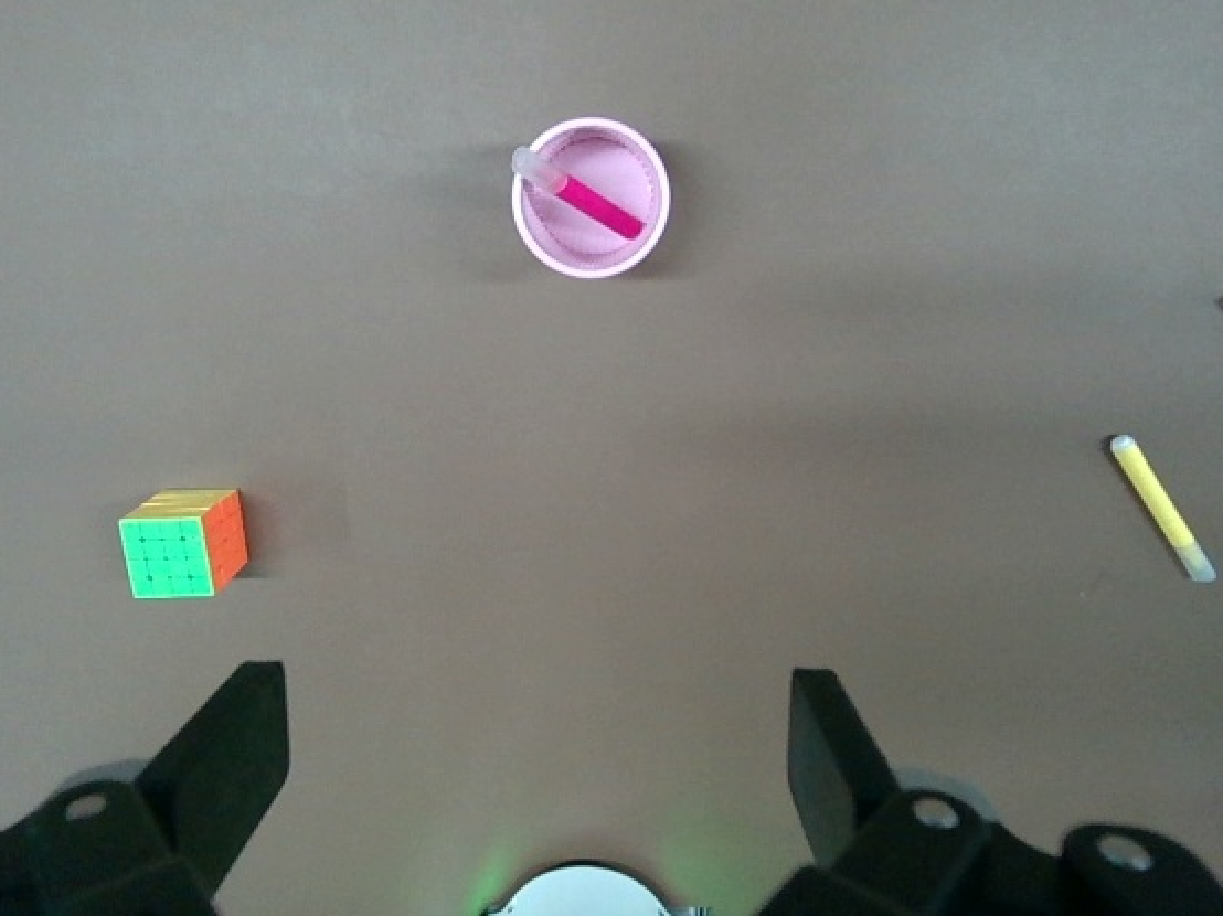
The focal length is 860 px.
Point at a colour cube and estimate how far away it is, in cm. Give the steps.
Pixel: (184, 539)
Endpoints: (179, 492), (188, 595)
Size in the image = sqrt((188 - 179)^2 + (595 - 492)^2) = 103 px
Actual size: about 7.5 cm
Depth = focal length * actual size / size in the image = 860 * 7.5 / 103 = 62.6 cm
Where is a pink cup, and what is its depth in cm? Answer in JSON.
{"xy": [601, 153], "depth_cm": 56.5}
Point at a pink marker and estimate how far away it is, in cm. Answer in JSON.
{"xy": [528, 164], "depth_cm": 47.2}
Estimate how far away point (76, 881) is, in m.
0.089
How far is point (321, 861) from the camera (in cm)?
71.1
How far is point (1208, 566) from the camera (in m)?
0.621
